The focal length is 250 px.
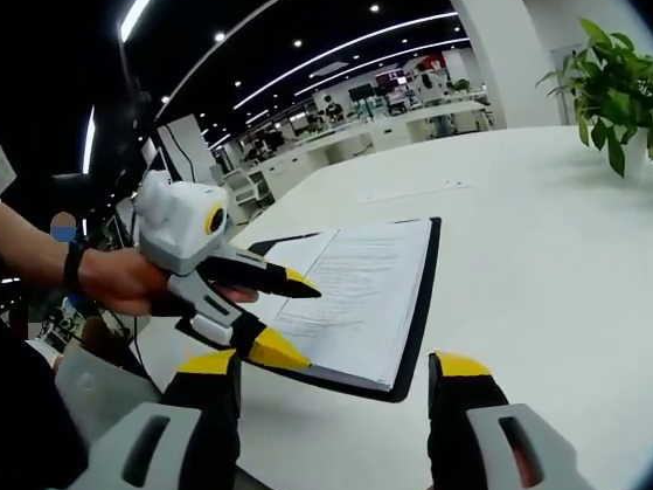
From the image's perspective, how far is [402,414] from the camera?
0.166m

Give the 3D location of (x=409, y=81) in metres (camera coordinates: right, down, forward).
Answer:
(1.674, -3.348, 4.040)

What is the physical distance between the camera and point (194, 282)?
0.186 meters

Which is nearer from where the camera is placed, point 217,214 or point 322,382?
point 217,214

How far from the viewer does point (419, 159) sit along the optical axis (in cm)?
76.0

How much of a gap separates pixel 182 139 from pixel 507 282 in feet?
17.138

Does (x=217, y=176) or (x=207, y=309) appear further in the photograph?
(x=217, y=176)

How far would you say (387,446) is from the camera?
0.477 ft

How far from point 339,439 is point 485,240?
12.33 inches

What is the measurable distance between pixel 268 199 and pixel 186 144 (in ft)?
7.711

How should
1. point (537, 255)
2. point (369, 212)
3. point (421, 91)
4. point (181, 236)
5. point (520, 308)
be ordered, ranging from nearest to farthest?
point (181, 236), point (520, 308), point (537, 255), point (369, 212), point (421, 91)

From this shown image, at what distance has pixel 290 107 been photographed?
5.444 metres

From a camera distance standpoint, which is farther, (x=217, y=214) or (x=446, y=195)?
(x=446, y=195)

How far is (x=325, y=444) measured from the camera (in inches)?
6.46

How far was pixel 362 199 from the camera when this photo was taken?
2.067 ft

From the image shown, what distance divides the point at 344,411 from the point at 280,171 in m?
2.968

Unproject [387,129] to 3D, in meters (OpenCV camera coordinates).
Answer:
(0.591, -1.135, 2.187)

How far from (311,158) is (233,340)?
9.232ft

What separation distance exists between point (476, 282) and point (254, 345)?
0.249 meters

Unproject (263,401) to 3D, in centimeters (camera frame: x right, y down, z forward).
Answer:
(-7.0, 17.3, 22.8)

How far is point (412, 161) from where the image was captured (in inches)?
30.00

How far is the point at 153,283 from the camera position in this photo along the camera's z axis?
18.0 cm

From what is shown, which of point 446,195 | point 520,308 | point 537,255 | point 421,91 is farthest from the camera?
point 421,91
